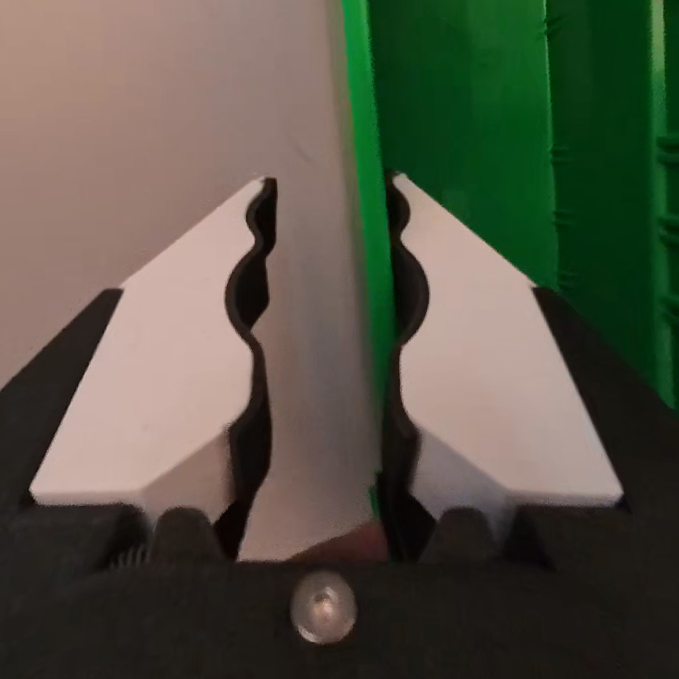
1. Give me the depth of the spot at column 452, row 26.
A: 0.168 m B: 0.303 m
A
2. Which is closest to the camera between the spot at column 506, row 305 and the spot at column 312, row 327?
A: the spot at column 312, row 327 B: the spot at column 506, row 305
B
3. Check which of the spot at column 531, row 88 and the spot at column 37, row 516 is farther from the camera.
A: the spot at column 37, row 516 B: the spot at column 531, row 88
B
